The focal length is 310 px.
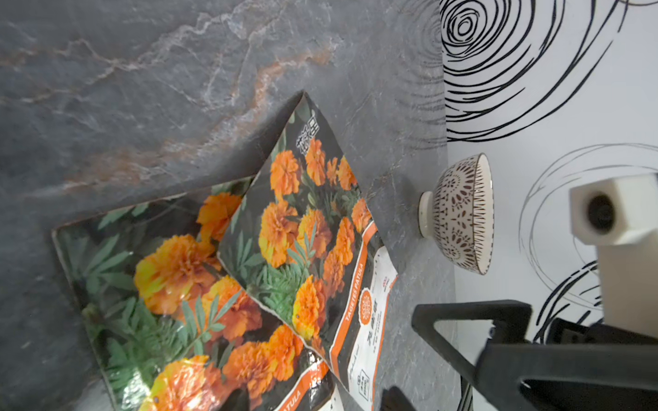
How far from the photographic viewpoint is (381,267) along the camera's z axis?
25.2 cm

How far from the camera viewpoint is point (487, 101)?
456mm

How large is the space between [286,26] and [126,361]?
162mm

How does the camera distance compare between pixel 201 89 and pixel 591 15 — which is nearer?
pixel 201 89

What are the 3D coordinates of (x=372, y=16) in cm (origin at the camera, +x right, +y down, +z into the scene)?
(3.3, -14.0, 25.5)

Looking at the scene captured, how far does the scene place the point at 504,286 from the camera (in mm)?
482

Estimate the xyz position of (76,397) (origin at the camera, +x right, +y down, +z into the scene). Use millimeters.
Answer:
(-76, 54, 87)

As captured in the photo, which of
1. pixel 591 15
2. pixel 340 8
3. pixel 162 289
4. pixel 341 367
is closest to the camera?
pixel 162 289

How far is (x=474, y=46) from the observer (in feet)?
1.49

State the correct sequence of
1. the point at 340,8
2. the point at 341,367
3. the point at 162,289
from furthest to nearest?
the point at 340,8 → the point at 341,367 → the point at 162,289

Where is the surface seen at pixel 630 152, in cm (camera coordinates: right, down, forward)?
(35.3, -5.8, 38.6)

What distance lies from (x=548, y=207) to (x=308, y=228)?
0.41 metres

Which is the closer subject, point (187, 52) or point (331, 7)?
point (187, 52)

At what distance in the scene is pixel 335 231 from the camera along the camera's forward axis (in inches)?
7.42

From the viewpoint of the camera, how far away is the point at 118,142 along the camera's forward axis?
99 mm

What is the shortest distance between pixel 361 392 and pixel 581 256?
0.39 metres

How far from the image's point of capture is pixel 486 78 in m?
0.45

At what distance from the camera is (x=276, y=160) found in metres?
0.15

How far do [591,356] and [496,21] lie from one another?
0.45 metres

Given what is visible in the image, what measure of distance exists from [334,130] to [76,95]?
14.2cm

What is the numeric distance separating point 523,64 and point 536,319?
1.107 ft

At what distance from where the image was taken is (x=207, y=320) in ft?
0.40

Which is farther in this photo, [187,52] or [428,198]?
[428,198]
